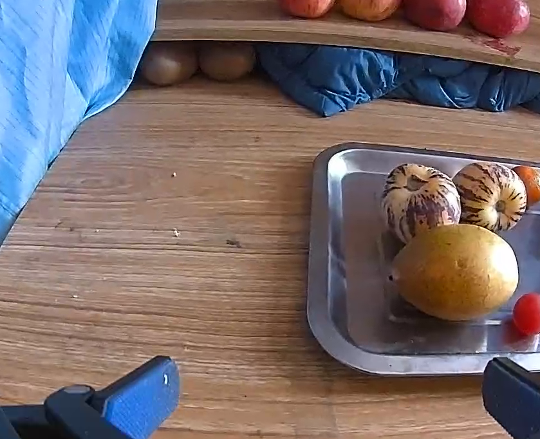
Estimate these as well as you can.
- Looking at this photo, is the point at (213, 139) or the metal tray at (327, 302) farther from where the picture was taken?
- The point at (213, 139)
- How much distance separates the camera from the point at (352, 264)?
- 282 mm
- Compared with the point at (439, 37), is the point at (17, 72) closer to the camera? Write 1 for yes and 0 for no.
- 1
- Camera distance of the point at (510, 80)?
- 442 mm
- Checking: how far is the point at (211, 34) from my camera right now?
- 425 mm
